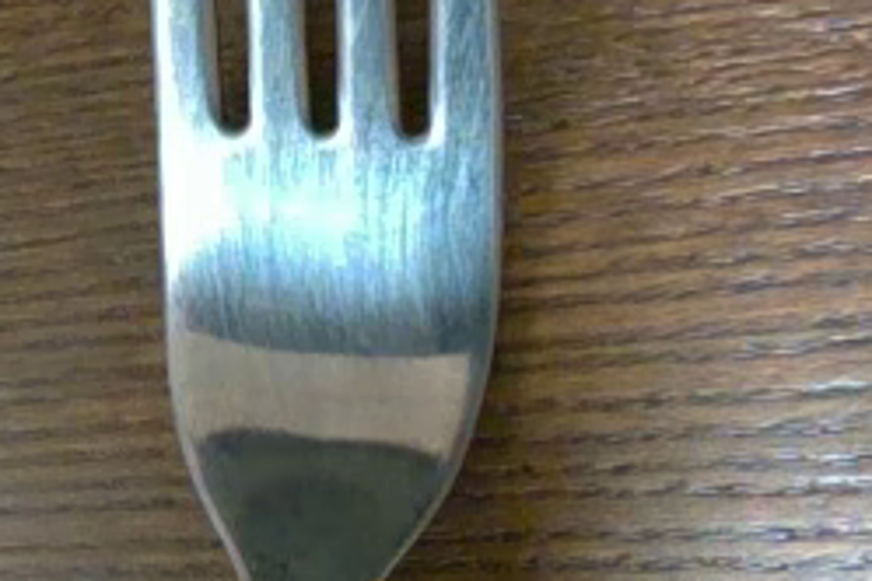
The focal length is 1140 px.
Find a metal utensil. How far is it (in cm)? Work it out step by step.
Pixel: (334, 222)
Edges: (171, 341), (492, 325)
Apparent span = sqrt((492 - 171)^2 + (341 - 325)^2) = 321 px
Actual span: about 2.4 cm
Distance from the camera = focal length * actual span / apparent span = 1140 * 2.4 / 321 = 8.5 cm
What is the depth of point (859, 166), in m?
0.083
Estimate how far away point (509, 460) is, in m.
0.092
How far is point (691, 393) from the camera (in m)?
0.088
